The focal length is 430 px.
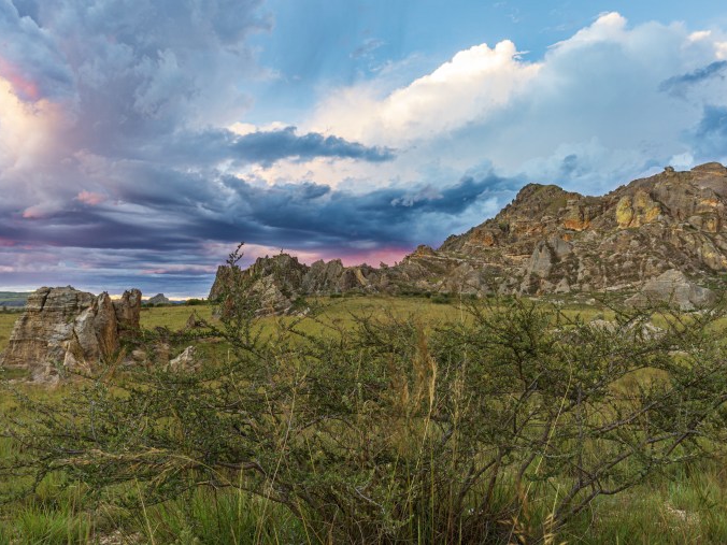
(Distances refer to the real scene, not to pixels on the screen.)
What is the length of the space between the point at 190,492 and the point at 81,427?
0.97 meters

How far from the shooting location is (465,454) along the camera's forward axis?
2.81 metres

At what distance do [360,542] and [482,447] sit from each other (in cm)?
117

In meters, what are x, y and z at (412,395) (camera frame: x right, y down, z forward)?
(0.29, 0.72, 2.50)

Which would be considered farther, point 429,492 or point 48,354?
point 48,354

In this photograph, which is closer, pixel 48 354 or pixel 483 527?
pixel 483 527

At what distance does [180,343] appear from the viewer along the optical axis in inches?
124

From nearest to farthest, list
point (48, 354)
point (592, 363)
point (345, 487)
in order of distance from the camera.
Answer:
point (345, 487), point (592, 363), point (48, 354)

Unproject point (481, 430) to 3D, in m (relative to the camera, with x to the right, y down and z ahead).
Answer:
(0.78, 1.04, 2.75)

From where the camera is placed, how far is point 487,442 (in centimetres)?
283

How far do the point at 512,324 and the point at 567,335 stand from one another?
594 mm

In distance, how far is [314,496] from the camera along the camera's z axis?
9.21 feet

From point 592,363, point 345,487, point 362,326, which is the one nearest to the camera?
point 345,487

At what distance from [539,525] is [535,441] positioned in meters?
0.89

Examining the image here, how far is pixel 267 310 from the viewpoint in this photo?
3.12m

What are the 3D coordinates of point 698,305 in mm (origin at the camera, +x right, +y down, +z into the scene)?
(3094, 314, 3733)

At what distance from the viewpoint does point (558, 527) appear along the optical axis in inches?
109

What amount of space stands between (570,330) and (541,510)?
1413 mm

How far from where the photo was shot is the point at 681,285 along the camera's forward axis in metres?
4.84

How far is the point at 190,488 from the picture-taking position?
2714 mm

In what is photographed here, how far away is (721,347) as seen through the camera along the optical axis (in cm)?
342

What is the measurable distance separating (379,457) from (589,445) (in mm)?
3959

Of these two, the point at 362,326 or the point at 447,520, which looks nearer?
the point at 447,520
